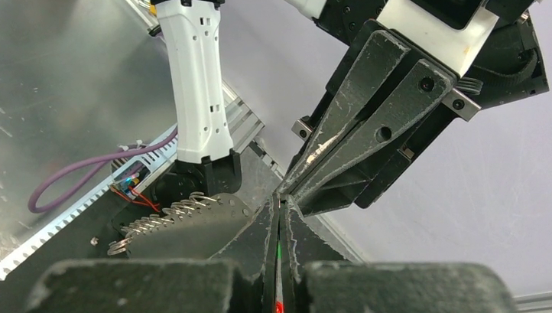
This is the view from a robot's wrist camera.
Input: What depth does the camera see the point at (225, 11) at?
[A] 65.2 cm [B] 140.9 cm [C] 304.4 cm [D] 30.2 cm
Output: A
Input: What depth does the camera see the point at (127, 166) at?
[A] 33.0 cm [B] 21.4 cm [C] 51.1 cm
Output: C
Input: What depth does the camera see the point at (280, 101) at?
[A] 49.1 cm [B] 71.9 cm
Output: B
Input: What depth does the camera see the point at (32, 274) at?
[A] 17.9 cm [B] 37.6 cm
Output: B
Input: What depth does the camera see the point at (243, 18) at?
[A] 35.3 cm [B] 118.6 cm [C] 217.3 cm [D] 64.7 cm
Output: D
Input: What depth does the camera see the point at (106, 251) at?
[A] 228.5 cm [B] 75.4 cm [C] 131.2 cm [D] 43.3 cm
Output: D
